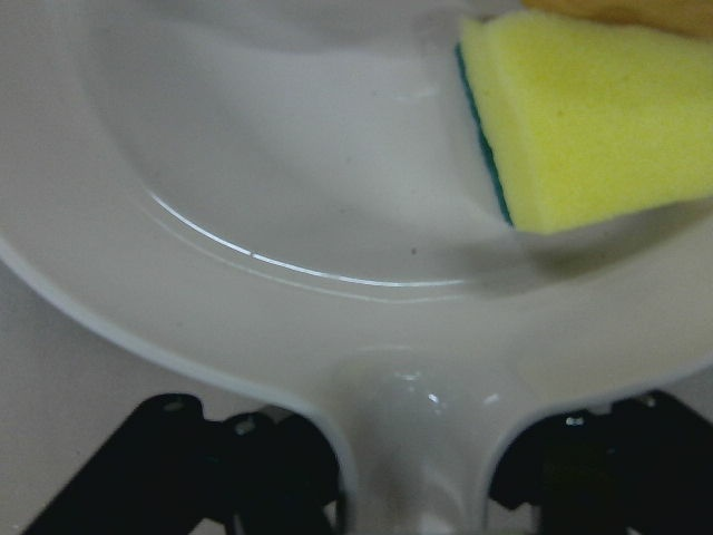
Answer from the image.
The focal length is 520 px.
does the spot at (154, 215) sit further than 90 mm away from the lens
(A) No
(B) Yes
B
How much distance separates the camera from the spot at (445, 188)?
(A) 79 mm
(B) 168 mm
B
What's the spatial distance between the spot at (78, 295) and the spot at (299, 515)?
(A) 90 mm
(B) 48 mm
A
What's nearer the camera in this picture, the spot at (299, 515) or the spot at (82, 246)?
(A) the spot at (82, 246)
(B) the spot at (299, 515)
B
